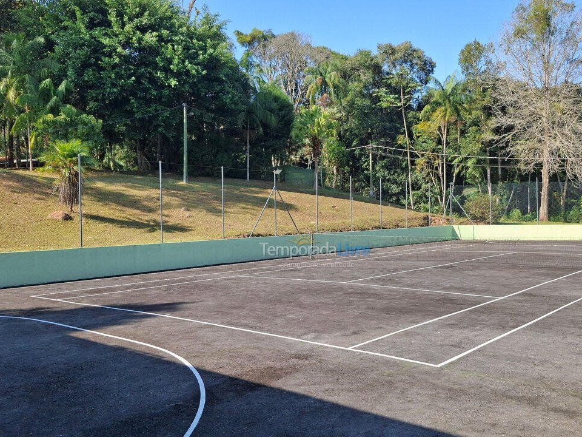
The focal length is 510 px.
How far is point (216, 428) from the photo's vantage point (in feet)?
18.1

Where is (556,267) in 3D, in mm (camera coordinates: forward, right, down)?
(20316, 10897, 2000)

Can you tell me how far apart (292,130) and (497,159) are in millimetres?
20165

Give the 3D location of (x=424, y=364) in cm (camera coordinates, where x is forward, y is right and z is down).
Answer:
(756, 201, 219)

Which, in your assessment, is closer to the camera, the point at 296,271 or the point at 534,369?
the point at 534,369

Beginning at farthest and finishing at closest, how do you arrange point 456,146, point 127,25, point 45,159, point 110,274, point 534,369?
point 456,146 > point 127,25 > point 45,159 > point 110,274 > point 534,369

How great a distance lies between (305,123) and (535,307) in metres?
39.9

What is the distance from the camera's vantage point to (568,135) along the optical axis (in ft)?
136

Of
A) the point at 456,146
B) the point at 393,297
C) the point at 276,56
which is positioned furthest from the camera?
the point at 276,56

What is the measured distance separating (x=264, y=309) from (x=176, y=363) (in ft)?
15.3

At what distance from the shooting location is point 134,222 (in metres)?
29.1

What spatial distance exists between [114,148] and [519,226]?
1498 inches

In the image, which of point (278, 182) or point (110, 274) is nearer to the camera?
point (110, 274)

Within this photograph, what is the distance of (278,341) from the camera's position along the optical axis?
9182 millimetres

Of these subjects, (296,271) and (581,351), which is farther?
(296,271)

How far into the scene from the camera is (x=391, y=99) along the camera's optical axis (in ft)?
175

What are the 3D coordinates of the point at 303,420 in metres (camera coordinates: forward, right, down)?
(5.65, 0.14, 2.24)

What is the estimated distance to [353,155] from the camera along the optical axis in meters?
56.5

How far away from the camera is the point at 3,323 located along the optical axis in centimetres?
1138

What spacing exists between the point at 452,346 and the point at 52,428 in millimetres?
6040

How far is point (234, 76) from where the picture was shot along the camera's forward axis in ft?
151

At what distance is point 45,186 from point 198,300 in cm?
2236

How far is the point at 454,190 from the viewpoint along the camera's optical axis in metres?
48.2
